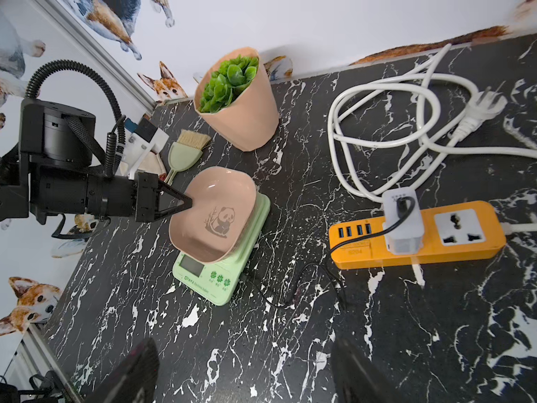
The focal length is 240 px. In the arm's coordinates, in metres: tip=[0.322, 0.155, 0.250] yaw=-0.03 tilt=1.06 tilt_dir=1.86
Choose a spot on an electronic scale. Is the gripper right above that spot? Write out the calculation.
Electronic scale: pixel (211, 280)
Spot straight below the gripper: (347, 355)
Offset right in the picture: about -0.178 m
Offset up in the picture: about 0.096 m
Picture right, in the arm's axes = (cos(yaw), sin(yaw)) = (cos(-0.03), sin(-0.03)) = (1.000, -0.030)
Picture up, in the arm's axes = (-sin(yaw), cos(yaw)) = (0.030, 1.000)
Move = offset right * picture right + offset up * picture up = -0.178 * (1.000, -0.030) + 0.096 * (0.030, 1.000) = (-0.175, 0.101) m
Goal = tip + move = (0.322, 0.155) + (-0.175, 0.101) = (0.147, 0.256) m
Distance to move = sqrt((-0.175)^2 + 0.101^2) = 0.202 m
Lined up (within 0.02 m)? 0.202 >= 0.02, so no
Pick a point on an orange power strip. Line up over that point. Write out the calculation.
Orange power strip: pixel (364, 254)
Spot straight below the gripper: (347, 355)
Offset right in the picture: about 0.043 m
Offset up in the picture: about 0.097 m
Picture right, in the arm's axes = (cos(yaw), sin(yaw)) = (cos(-0.03), sin(-0.03)) = (1.000, -0.030)
Picture up, in the arm's axes = (-sin(yaw), cos(yaw)) = (0.030, 1.000)
Move = offset right * picture right + offset up * picture up = 0.043 * (1.000, -0.030) + 0.097 * (0.030, 1.000) = (0.046, 0.096) m
Goal = tip + move = (0.322, 0.155) + (0.046, 0.096) = (0.368, 0.251) m
Distance to move = sqrt(0.046^2 + 0.096^2) = 0.106 m
Already lined up (within 0.02 m)? 0.106 >= 0.02, so no
